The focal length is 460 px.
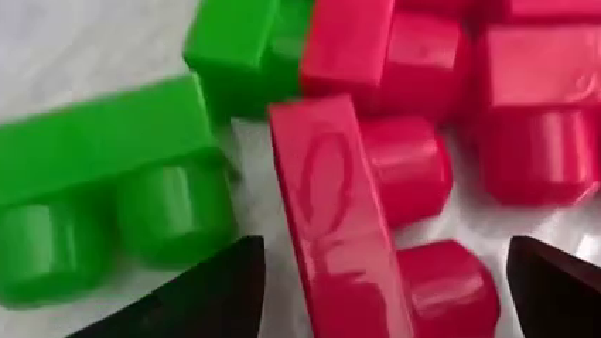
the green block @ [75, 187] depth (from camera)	10.3cm
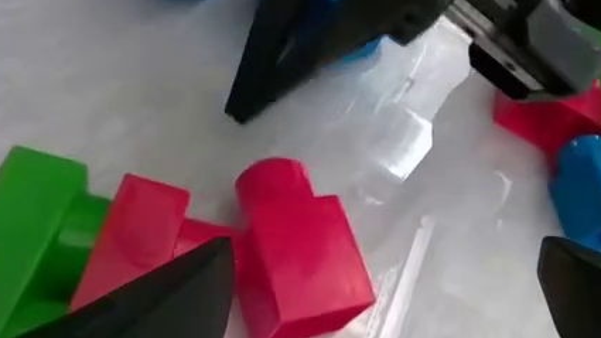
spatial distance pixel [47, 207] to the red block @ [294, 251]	6.5cm
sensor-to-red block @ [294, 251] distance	13.6cm
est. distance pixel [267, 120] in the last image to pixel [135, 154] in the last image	5.7cm
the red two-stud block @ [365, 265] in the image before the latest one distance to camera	8.6cm
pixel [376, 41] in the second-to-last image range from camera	10.5cm
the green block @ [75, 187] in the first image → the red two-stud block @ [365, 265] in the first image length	6.4cm
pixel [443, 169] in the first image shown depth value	9.9cm
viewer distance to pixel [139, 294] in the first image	12.4cm
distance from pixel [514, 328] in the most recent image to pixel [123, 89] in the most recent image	18.4cm
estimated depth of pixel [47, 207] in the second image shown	12.2cm
